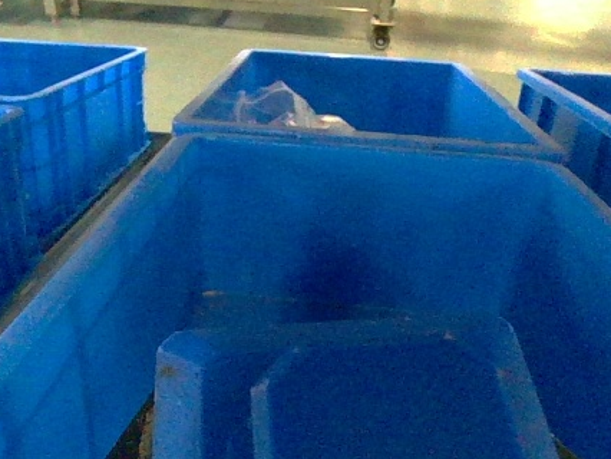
From the camera, how far is the surface at x=290, y=95?
[a] 29.0 inches
[b] 40.9 inches
a

Work out how far the surface at x=398, y=311 is from the camera's viewpoint.
[a] 21.4 inches
[b] 8.6 inches
[c] 13.6 inches
a

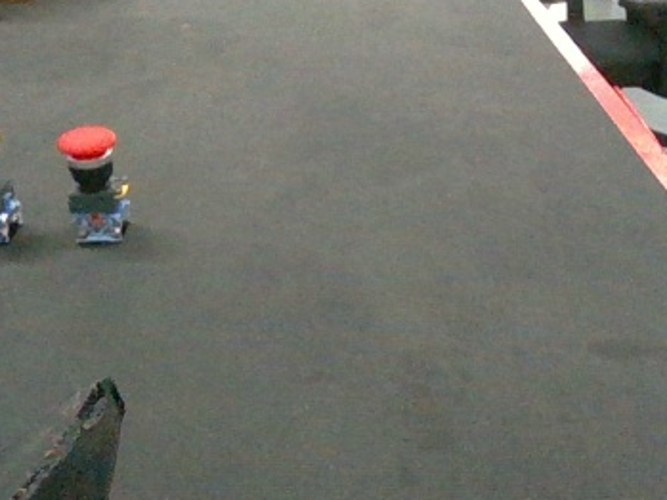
From the camera, how far is the surface at x=21, y=285?
[a] 29.8 inches
[b] 20.0 inches
b

Work out how far the surface at x=367, y=60 is from the camera's viewpoint.
[a] 23.6 inches
[b] 15.3 inches
[c] 36.4 inches
c

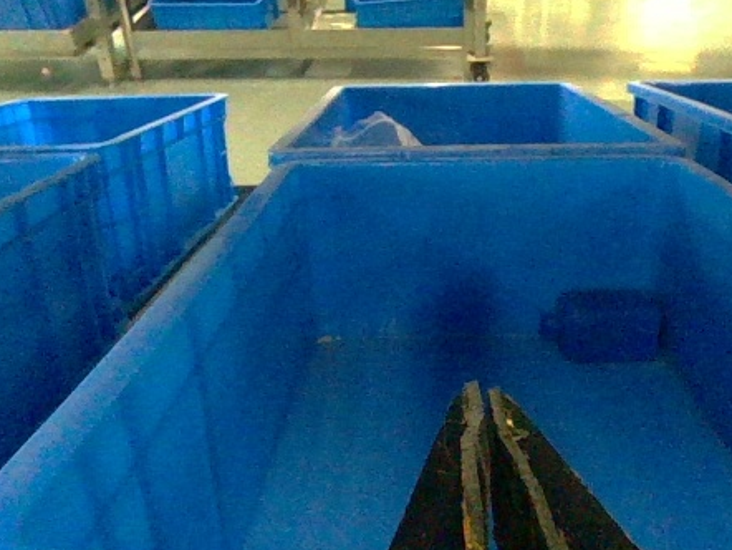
From the camera, how far is the surface at x=525, y=481?
[a] 3.1 inches
[b] 1.8 inches
a

Work out how far the surface at x=125, y=270 is from the camera's viewpoint.
[a] 18.7 inches
[b] 26.5 inches
b

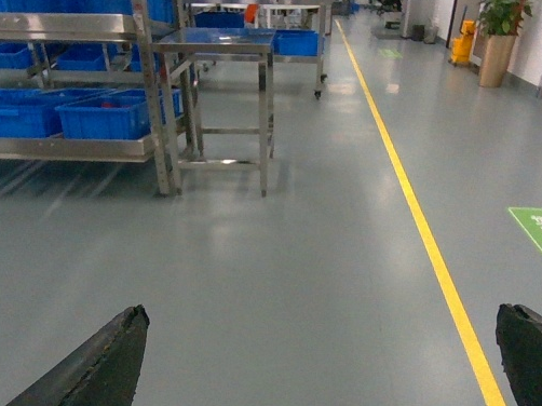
From the camera, how far is the surface at x=125, y=97?
[a] 193.3 inches
[b] 50.0 inches
[c] 98.3 inches
[d] 380.1 inches
c

Work out how far the surface at x=136, y=99 is from the camera's viewpoint.
[a] 44.9 inches
[b] 97.7 inches
b

